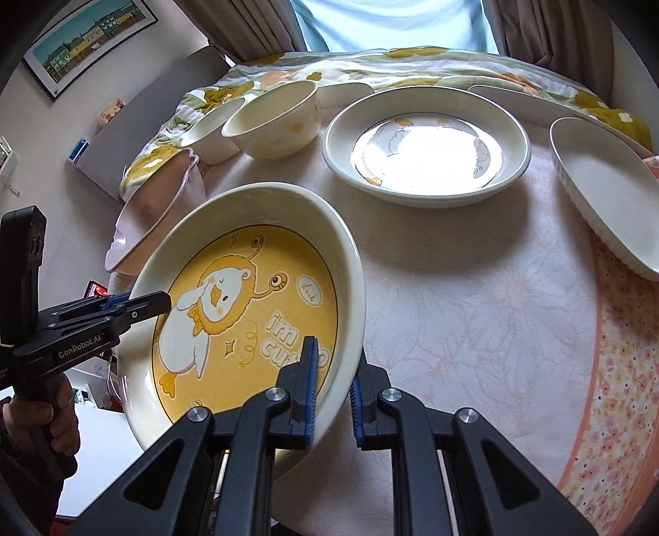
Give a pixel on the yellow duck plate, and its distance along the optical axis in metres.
column 247, row 313, 0.152 meters
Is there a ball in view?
no
